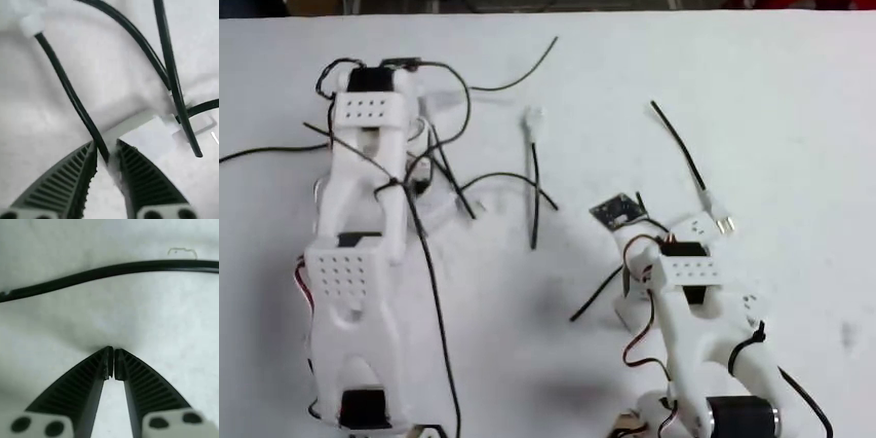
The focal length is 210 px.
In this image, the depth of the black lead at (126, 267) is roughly 96 millimeters.
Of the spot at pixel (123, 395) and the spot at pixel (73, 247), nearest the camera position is the spot at pixel (73, 247).
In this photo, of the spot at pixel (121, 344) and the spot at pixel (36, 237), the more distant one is the spot at pixel (121, 344).
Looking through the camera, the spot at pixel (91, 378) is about 100 millimeters away.
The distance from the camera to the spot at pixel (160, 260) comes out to 93 millimeters.
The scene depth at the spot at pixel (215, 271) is 91 millimeters.
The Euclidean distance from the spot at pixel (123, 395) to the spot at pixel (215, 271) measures 92 millimeters.
